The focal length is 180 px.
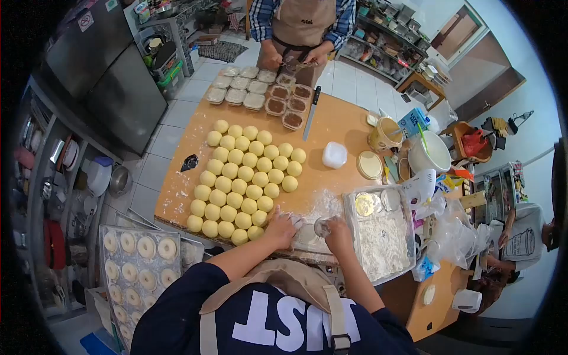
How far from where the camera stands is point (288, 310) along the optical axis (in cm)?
20.8

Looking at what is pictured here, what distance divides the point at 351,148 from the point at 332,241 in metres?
0.43

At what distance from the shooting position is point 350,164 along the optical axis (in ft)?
2.28

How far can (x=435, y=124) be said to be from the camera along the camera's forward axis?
61.4 cm

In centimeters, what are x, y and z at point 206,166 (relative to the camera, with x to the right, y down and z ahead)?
(-28.4, -6.2, 58.4)

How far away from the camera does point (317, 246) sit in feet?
1.92

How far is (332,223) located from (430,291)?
741 mm

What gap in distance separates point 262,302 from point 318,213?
445 millimetres

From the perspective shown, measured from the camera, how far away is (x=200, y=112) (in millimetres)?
636

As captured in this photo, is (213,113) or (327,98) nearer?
(213,113)

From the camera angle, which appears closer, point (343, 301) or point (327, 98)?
point (343, 301)

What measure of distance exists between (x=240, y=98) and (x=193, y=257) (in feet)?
1.98

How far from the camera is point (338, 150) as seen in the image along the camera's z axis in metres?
0.64

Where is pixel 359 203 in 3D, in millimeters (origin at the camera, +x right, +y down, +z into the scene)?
(257, 71, 620)

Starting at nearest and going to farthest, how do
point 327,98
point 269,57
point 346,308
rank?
point 346,308 → point 269,57 → point 327,98

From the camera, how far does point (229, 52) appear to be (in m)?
1.62

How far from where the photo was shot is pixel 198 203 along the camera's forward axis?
1.777 feet

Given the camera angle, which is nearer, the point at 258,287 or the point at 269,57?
the point at 258,287

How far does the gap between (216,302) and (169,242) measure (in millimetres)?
388

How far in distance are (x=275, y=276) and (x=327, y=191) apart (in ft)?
1.44

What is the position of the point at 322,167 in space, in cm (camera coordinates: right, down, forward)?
(12.6, -6.4, 67.1)

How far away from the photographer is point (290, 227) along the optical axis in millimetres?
524

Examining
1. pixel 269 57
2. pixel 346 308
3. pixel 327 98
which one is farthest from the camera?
pixel 327 98
